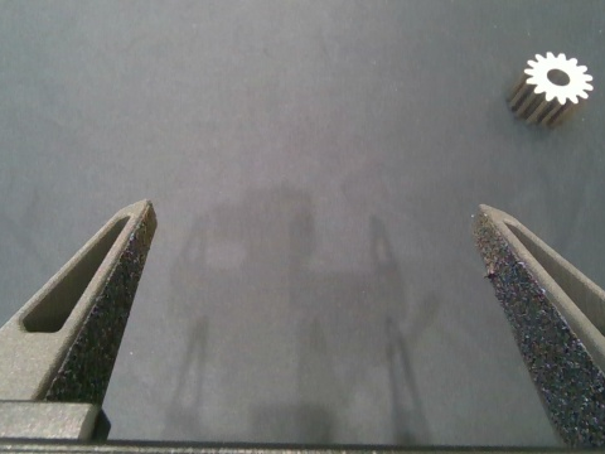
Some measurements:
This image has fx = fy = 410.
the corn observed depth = no corn in view
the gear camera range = 26.5 cm
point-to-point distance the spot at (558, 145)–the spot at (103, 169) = 30.0 cm
